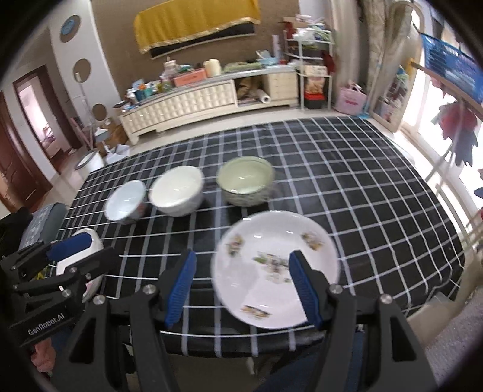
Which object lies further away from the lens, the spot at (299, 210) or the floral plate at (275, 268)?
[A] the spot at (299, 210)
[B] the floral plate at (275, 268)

A

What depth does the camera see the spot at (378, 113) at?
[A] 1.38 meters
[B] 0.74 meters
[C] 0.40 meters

A

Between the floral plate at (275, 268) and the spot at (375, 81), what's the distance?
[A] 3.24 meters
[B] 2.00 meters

B

